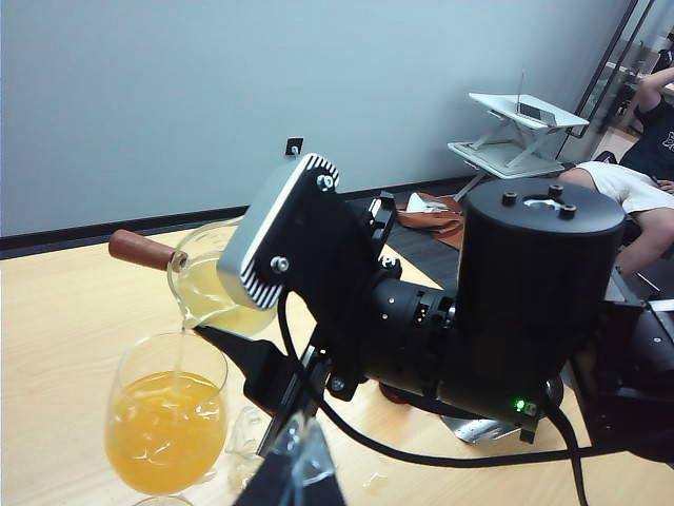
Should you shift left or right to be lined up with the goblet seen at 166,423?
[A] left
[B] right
A
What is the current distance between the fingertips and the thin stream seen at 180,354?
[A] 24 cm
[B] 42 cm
A
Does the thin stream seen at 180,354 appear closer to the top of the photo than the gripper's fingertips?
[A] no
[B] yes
B
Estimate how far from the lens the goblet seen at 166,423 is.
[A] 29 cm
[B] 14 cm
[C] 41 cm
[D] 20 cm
A
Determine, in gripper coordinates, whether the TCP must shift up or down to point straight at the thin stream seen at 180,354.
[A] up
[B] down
B
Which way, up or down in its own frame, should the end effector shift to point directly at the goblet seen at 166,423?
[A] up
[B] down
B
